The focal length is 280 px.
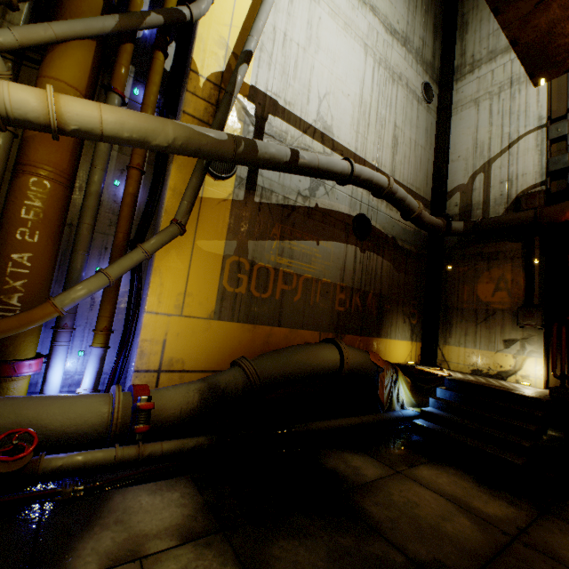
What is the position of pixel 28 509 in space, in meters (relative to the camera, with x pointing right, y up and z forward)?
(-2.50, -2.21, 2.79)

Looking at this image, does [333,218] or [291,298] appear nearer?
[291,298]

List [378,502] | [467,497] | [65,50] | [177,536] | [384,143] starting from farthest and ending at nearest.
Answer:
1. [384,143]
2. [65,50]
3. [467,497]
4. [378,502]
5. [177,536]

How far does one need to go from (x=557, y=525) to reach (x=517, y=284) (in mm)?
6833

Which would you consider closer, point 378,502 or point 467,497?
point 378,502

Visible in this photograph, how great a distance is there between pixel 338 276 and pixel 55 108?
6.61m

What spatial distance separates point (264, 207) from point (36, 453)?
5.67 m

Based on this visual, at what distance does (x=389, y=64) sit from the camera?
982 centimetres

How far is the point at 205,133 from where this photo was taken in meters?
4.70

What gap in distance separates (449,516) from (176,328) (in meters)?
5.02

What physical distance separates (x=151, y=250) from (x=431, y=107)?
12278 mm

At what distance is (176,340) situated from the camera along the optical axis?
5.51m

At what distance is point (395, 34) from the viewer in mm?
10055

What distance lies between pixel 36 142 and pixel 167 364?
4083 millimetres

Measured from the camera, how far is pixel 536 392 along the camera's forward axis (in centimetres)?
680

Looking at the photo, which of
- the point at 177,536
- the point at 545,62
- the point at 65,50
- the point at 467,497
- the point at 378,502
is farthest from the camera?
the point at 545,62

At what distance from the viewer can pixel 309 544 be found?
2.80 m

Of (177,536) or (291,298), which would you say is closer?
(177,536)

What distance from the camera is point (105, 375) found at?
5.21 meters

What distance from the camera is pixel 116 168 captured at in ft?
17.7

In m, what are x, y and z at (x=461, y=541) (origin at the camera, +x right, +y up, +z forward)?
(1.94, -2.82, 3.12)

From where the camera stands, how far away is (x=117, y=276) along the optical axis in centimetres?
462

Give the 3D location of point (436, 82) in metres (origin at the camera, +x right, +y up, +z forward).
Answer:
(6.26, 8.30, 11.68)
